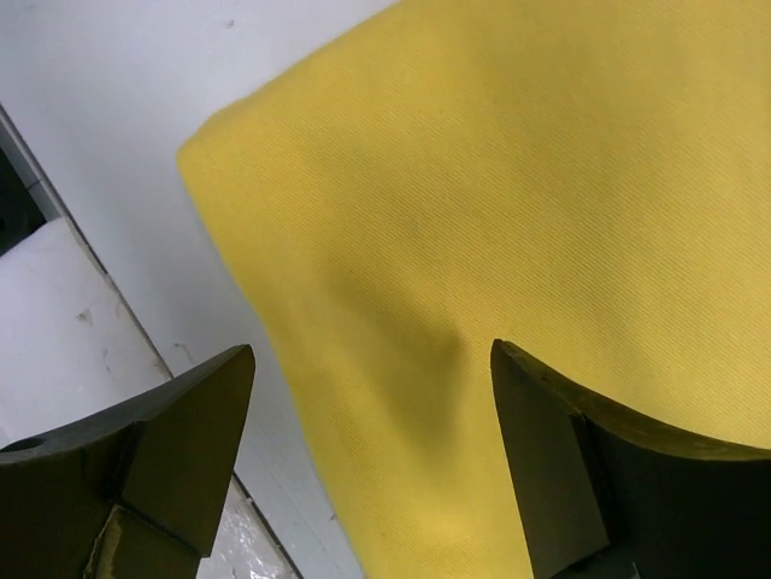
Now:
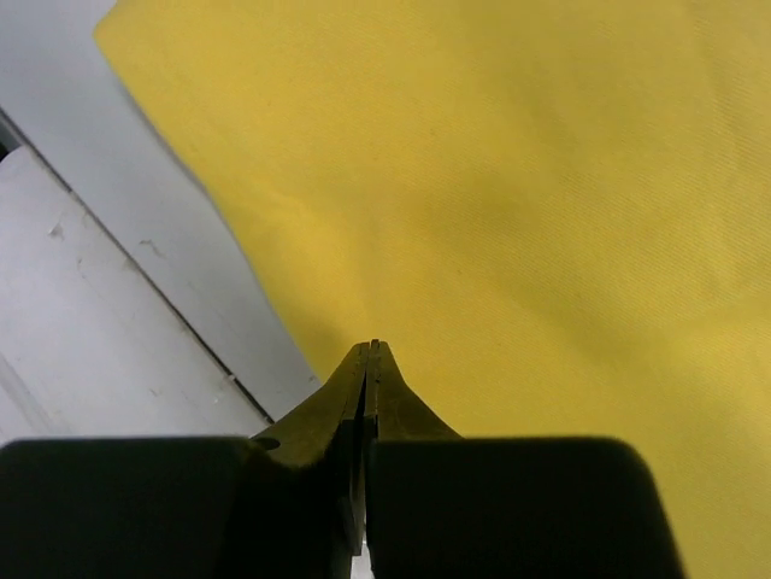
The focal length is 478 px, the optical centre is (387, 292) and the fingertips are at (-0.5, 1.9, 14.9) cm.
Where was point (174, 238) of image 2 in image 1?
[212, 352]
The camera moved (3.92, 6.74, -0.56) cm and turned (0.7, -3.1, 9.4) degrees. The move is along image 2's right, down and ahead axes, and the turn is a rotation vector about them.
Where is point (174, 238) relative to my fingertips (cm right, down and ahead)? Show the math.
Match in image 1: (212, 352)
Lens distortion: small
With the camera's turn undone = (212, 352) rotated by (-0.7, 3.1, -9.4) degrees = (253, 382)
Shift in y = 382 - 238 = 144 px
Pixels from centre = 382 - 292 = 90 px
Depth = (focal length · move down - pixels from centre · move ahead) / shift = (478 · 6.74 - 90 · (-0.56)) / 144 = (3221.72 - (-50.4)) / 144 = 3272.12 / 144 = 22.7 cm
Right of the camera = (x - centre x) · depth / focal length = (174 - 387) · 22.7 / 478 = -10.1 cm
Down from the camera = (y - centre y) · depth / focal length = (238 - 292) · 22.7 / 478 = -2.6 cm
From the fingertips = (right, down, depth) - fingertips = (-10.1, -2.6, 22.7) - (-0.5, 1.9, 14.9) = (-9.6, -4.5, 7.8) cm
Between the fingers? no
